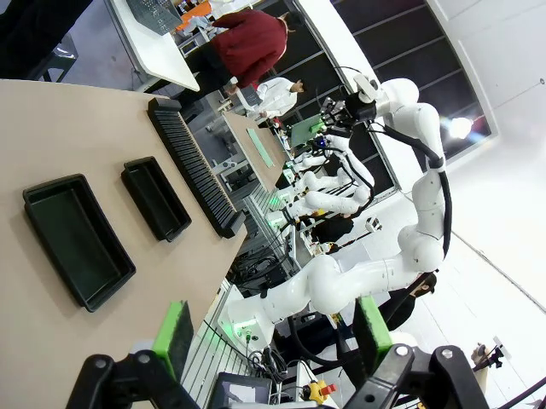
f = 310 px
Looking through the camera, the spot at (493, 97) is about 373 centimetres away.
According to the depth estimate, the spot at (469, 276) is 280 centimetres from the camera.
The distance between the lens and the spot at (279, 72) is 458 centimetres.
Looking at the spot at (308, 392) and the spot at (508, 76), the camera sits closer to the spot at (308, 392).
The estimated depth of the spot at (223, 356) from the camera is 85 centimetres.
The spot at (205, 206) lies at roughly 90 centimetres from the camera.
